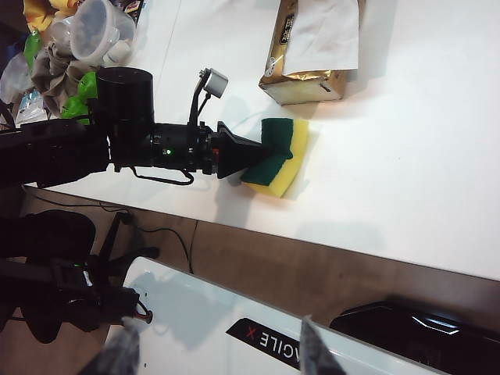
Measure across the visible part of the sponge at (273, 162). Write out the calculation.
Real size ≈ 9.9 cm
Edges: (263, 192), (290, 119)
Size in the image = sqrt((290 - 263)^2 + (192 - 119)^2) = 78 px
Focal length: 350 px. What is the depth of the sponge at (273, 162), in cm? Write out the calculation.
Depth = focal length * real size / size in the image = 350 * 9.9 / 78 = 44.4 cm
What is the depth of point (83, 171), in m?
0.396
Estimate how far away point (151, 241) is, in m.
2.006
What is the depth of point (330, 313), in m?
1.213
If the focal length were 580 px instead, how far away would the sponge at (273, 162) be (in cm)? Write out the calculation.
Depth = focal length * real size / size in the image = 580 * 9.9 / 78 = 73.6 cm
